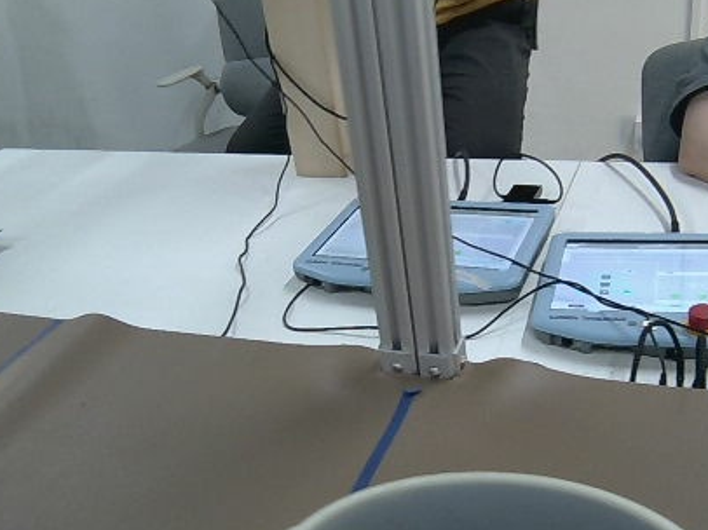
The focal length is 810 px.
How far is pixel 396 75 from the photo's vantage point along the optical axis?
53.4cm

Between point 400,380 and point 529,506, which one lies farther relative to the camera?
point 400,380

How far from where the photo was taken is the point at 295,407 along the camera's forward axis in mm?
651

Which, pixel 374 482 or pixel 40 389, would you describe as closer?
pixel 374 482

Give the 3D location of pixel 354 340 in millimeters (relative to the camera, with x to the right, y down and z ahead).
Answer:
(1, 86, 909)

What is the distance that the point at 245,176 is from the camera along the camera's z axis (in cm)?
140.7

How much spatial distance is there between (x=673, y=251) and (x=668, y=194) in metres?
0.22

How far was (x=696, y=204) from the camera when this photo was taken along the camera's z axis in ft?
3.49

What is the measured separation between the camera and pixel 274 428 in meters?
0.63

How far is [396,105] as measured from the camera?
0.55m

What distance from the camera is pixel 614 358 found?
79.6cm

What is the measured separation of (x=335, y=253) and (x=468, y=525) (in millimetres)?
875

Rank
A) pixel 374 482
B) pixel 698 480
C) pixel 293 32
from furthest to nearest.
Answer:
pixel 293 32 > pixel 374 482 > pixel 698 480

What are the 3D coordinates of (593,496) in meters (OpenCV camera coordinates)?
(0.048, 0.046, 0.156)

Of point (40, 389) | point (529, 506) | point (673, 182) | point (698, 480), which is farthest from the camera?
point (673, 182)

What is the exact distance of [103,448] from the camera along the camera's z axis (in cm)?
64.5

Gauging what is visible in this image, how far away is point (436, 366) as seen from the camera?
642mm

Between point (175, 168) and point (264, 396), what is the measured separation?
2.960 ft

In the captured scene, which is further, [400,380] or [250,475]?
[400,380]

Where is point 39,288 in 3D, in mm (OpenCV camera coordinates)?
(-430, 34, 1149)

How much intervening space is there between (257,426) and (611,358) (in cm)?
37.5

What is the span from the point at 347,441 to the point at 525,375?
15.3cm

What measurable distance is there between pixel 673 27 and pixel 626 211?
55.66 inches
